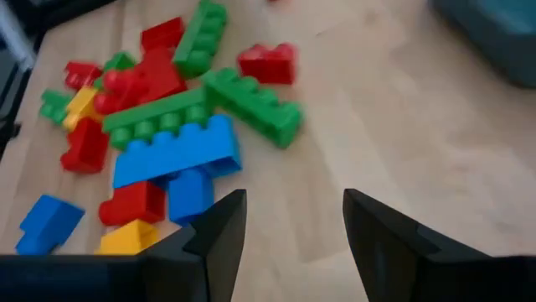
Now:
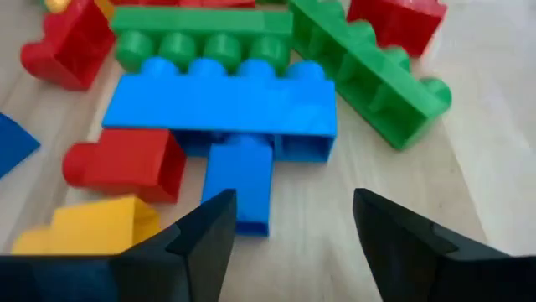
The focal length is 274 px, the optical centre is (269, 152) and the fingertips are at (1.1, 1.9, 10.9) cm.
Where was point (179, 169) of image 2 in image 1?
[162, 198]
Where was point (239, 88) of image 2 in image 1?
[180, 144]
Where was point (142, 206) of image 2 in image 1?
[144, 225]
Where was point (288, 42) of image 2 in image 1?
[206, 104]
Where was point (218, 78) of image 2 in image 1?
[168, 142]
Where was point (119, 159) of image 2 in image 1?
[125, 204]
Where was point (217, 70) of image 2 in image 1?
[168, 137]
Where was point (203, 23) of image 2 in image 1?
[154, 111]
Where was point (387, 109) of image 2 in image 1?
[267, 128]
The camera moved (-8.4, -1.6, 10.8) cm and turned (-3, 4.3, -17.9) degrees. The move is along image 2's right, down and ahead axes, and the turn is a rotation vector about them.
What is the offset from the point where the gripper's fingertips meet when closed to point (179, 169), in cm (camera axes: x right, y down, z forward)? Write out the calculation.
Match in image 1: (162, 198)
Lens distortion: small
With the camera's turn undone = (162, 198) rotated by (3, -4.3, 17.9) degrees = (131, 146)
Parallax in x = 131 - 179 = -48 px
Pixels from centre = 131 - 269 = -138 px
Depth = (focal length · move right - pixels from centre · move ahead) / parallax = (274 · (-8.4) - (-138) · 10.8) / (-48) = (-2301.6 - (-1490.4)) / (-48) = -811.2 / (-48) = 16.9 cm
Right of the camera = (x - centre x) · depth / focal length = (179 - 269) · 16.9 / 274 = -5.6 cm
Down from the camera = (y - centre y) · depth / focal length = (169 - 152) · 16.9 / 274 = 1.0 cm
Offset = (right, down, depth) - fingertips = (-5.6, 1.0, 16.9) - (1.1, 1.9, 10.9) = (-6.7, -0.9, 6.0) cm
Between the fingers? no
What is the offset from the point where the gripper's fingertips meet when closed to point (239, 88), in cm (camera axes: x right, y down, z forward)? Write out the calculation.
Match in image 1: (180, 144)
Lens distortion: small
With the camera's turn undone = (180, 144) rotated by (3, -4.3, 17.9) degrees = (166, 98)
Parallax in x = 166 - 239 = -73 px
Pixels from centre = 166 - 269 = -103 px
Depth = (focal length · move right - pixels from centre · move ahead) / parallax = (274 · (-8.4) - (-103) · 10.8) / (-73) = (-2301.6 - (-1112.4)) / (-73) = -1189.2 / (-73) = 16.3 cm
Right of the camera = (x - centre x) · depth / focal length = (239 - 269) · 16.3 / 274 = -1.8 cm
Down from the camera = (y - centre y) · depth / focal length = (88 - 152) · 16.3 / 274 = -3.8 cm
Offset = (right, down, depth) - fingertips = (-1.8, -3.8, 16.3) - (1.1, 1.9, 10.9) = (-2.9, -5.7, 5.4) cm
Between the fingers? no
